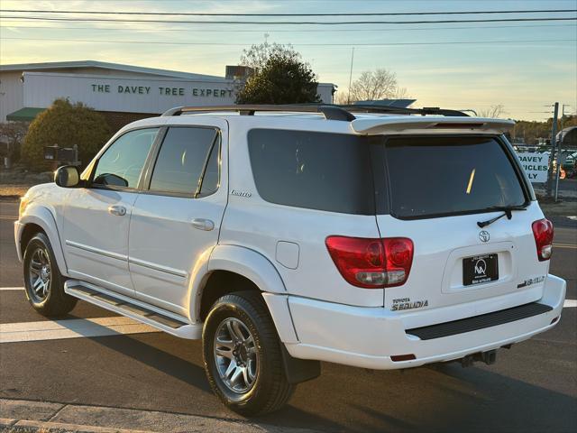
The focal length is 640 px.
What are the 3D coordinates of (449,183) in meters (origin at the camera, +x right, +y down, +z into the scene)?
(0.97, -0.20, 3.84)

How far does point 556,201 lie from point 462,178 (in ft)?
55.8

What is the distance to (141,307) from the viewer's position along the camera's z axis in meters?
4.85

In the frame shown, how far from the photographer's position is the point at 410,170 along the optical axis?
3.68m

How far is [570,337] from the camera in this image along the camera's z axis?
230 inches

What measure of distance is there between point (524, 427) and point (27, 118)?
32798 millimetres

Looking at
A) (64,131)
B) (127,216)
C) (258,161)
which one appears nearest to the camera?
(258,161)

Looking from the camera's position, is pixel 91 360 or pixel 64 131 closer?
pixel 91 360

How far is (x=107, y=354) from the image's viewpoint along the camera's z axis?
17.0 ft

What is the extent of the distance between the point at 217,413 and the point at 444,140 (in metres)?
2.25

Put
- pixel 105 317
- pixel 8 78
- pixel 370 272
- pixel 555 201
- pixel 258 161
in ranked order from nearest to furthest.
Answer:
pixel 370 272
pixel 258 161
pixel 105 317
pixel 555 201
pixel 8 78

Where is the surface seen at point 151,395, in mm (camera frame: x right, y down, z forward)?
(-944, 1228, 4359)

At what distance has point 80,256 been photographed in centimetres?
544

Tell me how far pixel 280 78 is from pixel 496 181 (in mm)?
17824

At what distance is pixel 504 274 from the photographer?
390 cm

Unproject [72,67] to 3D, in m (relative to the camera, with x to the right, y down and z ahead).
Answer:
(-13.88, -9.59, 40.81)

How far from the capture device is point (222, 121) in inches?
172

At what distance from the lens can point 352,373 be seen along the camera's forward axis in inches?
192

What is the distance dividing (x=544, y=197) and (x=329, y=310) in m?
18.4

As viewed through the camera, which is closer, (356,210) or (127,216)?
(356,210)

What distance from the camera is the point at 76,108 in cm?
2727

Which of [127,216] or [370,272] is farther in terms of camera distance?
[127,216]

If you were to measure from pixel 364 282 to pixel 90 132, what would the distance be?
25.6 meters
